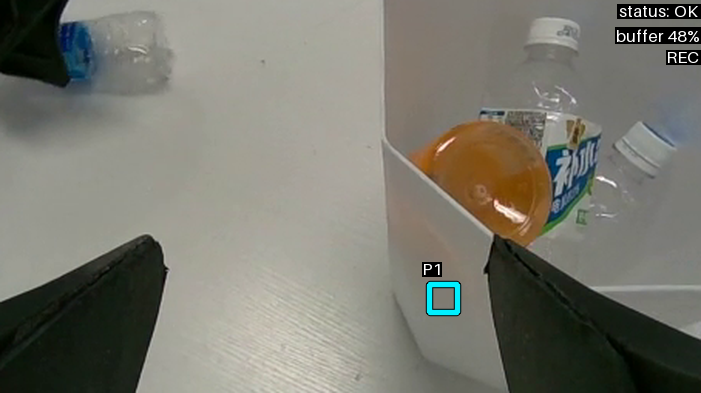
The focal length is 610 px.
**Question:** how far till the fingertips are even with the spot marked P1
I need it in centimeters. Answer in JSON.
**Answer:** {"result_cm": 7.5}

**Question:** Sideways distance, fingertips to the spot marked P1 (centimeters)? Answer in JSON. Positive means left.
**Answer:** {"left_cm": -5.5}

